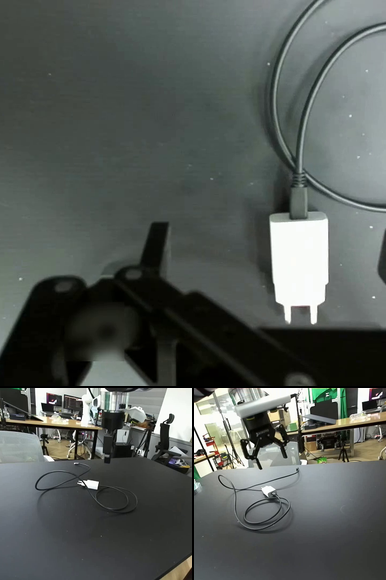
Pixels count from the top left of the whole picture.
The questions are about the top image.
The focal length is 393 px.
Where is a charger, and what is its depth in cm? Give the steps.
Position in the image: (299, 259)
Edges: (272, 268), (327, 266)
Apparent size = √((327 - 272)² + (268 - 266)²) = 55 px
Actual size ≈ 3.8 cm
Distance = focal length · actual size / apparent size = 393 · 3.8 / 55 = 27.2 cm
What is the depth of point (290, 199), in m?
0.286
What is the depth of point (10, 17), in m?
0.276
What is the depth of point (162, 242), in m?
0.137
